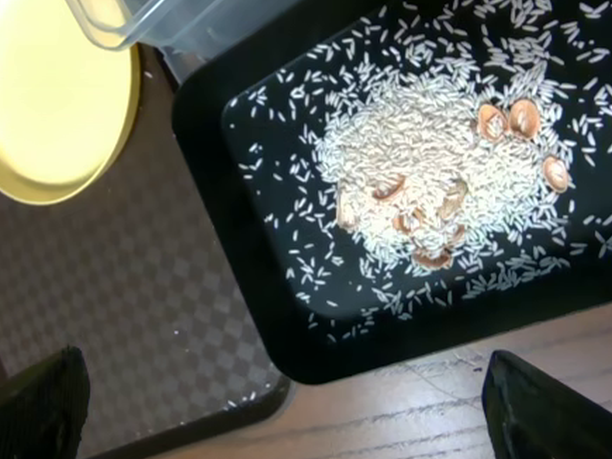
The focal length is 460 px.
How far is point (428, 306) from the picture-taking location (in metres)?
0.261

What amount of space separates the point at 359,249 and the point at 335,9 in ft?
0.436

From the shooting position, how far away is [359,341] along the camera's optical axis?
27.5cm

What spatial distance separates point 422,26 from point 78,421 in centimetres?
23.8

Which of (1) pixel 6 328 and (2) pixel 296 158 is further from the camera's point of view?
(1) pixel 6 328

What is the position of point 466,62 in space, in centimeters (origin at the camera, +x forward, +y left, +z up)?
(23.9, -8.3, 8.6)

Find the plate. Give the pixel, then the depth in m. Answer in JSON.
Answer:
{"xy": [45, 90], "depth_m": 0.338}

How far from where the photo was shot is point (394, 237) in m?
0.262

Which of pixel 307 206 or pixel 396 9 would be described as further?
pixel 307 206

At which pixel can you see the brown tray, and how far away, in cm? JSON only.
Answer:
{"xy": [116, 294], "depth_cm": 33.9}

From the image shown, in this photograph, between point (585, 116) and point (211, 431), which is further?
point (211, 431)

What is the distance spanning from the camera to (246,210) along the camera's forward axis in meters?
0.289

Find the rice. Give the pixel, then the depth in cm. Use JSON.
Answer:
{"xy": [439, 154], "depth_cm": 24.8}

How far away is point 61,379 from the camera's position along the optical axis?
93 millimetres

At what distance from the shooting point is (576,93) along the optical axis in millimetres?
224

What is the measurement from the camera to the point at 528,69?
0.230 m

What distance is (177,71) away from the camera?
29.0 cm

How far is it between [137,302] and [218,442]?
0.118 meters

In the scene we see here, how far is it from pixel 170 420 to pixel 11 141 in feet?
0.838

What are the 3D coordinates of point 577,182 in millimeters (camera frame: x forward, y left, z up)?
(228, -132, 23)
